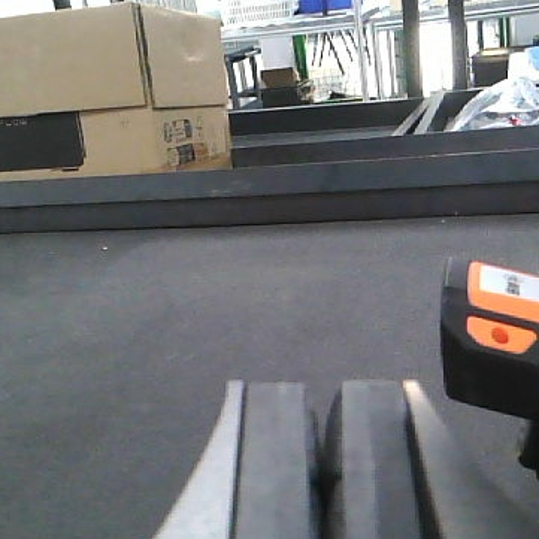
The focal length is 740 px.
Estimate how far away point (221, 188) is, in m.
0.969
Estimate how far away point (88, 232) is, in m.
1.041
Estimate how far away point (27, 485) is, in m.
0.510
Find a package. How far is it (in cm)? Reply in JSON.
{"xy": [111, 88], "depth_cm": 98.8}
